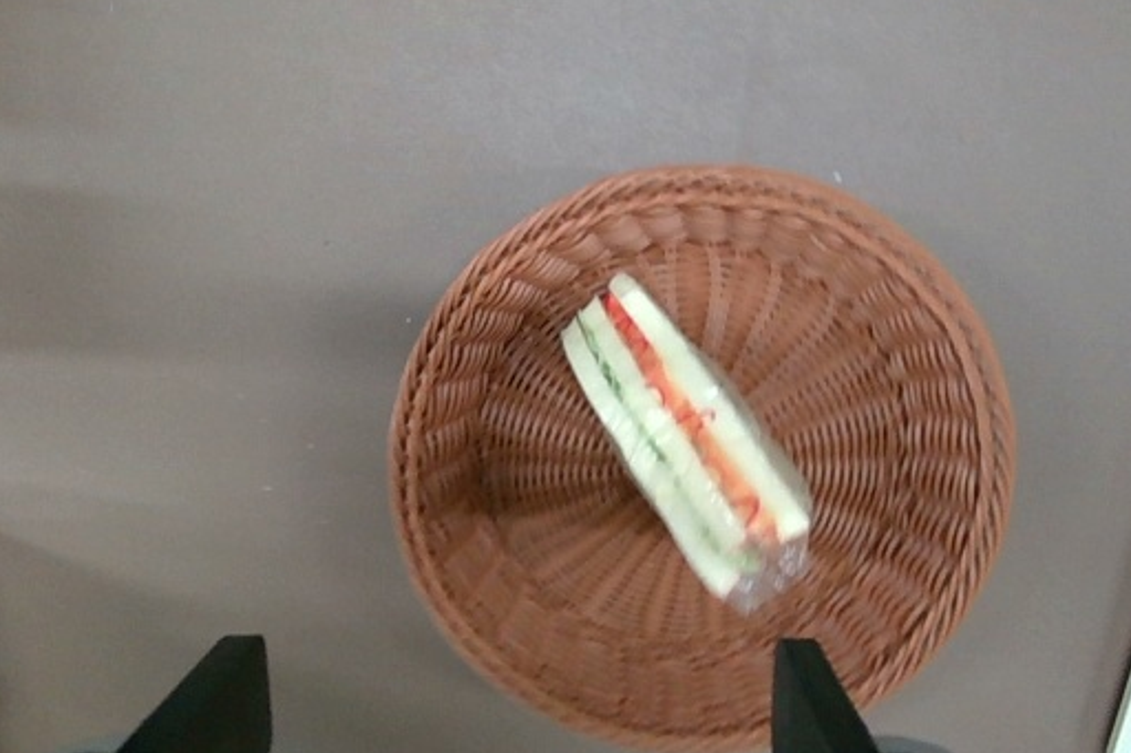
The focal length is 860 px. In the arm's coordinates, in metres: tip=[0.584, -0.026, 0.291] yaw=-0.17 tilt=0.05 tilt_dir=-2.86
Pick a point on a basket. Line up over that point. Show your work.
Basket: pixel (522, 566)
Going straight down, the gripper lands at: (583, 398)
Offset right in the image ~ -0.037 m
Offset up in the image ~ -0.104 m
Image right, in the arm's axes = (cos(yaw), sin(yaw)) = (cos(-0.17), sin(-0.17)) = (0.986, -0.169)
Image up, in the arm's axes = (-sin(yaw), cos(yaw)) = (0.169, 0.986)
Move = offset right * image right + offset up * image up = -0.037 * (0.986, -0.169) + (-0.104) * (0.169, 0.986) = (-0.054, -0.096) m
Target = tip + move = (0.584, -0.026) + (-0.054, -0.096) = (0.530, -0.122) m
Distance to move = sqrt((-0.054)**2 + (-0.096)**2) = 0.110 m
Already lined up (within 0.02 m)? 0.110 >= 0.02, so no
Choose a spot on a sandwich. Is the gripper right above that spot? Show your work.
Sandwich: pixel (679, 442)
Going straight down, the gripper lands at: (583, 398)
Offset right in the image ~ 0.040 m
Offset up in the image ~ -0.011 m
Image right, in the arm's axes = (cos(yaw), sin(yaw)) = (cos(-0.17), sin(-0.17)) = (0.986, -0.169)
Image up, in the arm's axes = (-sin(yaw), cos(yaw)) = (0.169, 0.986)
Move = offset right * image right + offset up * image up = 0.040 * (0.986, -0.169) + (-0.011) * (0.169, 0.986) = (0.038, -0.018) m
Target = tip + move = (0.584, -0.026) + (0.038, -0.018) = (0.622, -0.044) m
Distance to move = sqrt(0.038**2 + (-0.018)**2) = 0.042 m
Lined up (within 0.02 m)? 0.042 >= 0.02, so no
